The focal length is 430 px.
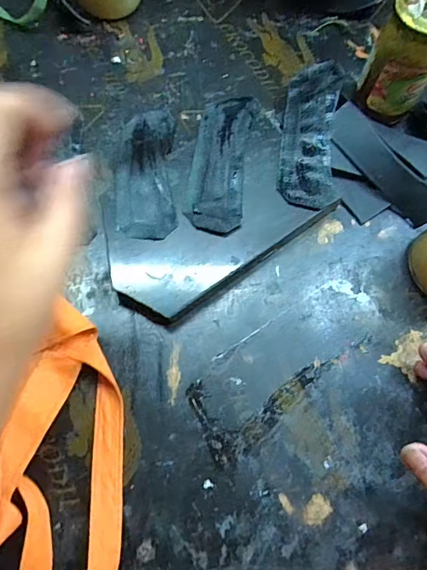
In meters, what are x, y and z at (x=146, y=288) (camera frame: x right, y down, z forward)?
(-0.055, 0.003, 0.353)

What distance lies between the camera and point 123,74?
0.459 meters

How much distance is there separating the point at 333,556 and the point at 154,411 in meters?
0.168

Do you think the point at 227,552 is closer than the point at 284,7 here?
Yes

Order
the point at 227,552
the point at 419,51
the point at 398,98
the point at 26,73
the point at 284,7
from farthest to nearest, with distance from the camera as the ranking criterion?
1. the point at 284,7
2. the point at 26,73
3. the point at 398,98
4. the point at 419,51
5. the point at 227,552

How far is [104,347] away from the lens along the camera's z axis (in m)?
0.359

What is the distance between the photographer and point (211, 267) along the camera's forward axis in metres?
0.361

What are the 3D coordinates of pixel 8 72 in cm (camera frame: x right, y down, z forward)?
(-21.7, -22.5, 45.2)

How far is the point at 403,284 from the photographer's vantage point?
385 millimetres

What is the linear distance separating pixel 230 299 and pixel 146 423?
0.125 m

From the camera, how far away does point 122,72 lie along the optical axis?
45.9 centimetres

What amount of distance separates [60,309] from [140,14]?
0.366 m

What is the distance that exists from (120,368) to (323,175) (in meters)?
0.249

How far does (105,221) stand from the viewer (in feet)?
1.241

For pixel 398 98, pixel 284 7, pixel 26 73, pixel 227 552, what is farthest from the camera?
pixel 284 7

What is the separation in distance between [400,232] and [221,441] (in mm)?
252

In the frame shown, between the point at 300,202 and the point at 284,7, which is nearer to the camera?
the point at 300,202

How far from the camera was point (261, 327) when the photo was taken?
366 millimetres

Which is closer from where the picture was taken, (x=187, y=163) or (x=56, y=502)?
(x=56, y=502)

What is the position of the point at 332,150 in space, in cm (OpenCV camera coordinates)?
(11.2, -12.7, 40.1)

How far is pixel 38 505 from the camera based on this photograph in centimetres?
30.1

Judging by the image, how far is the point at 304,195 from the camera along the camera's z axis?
38.5 cm

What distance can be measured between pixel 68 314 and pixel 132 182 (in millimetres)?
133
